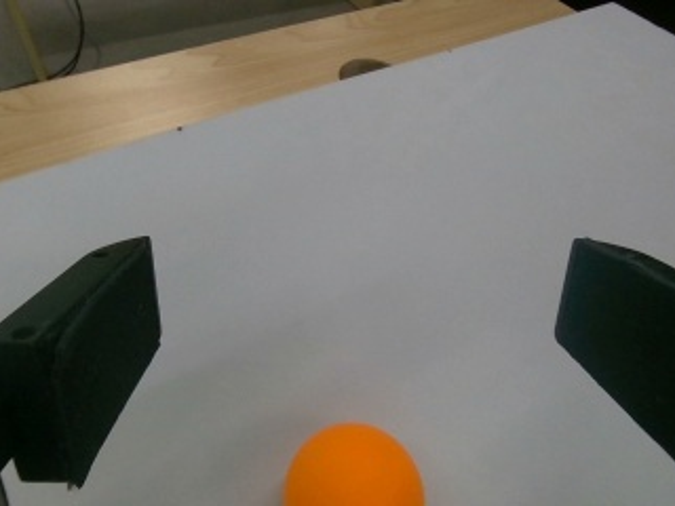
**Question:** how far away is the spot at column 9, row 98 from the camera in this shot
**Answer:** approximately 0.268 meters

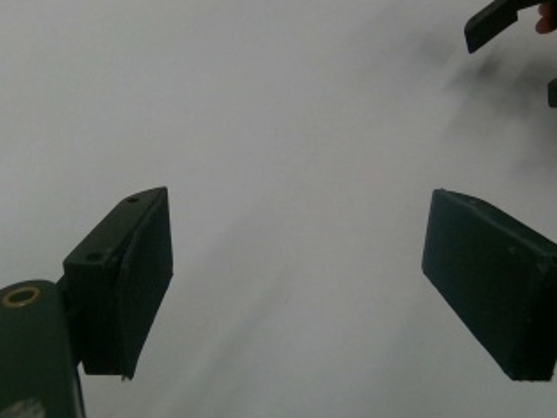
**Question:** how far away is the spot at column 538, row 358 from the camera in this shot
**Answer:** approximately 0.075 meters

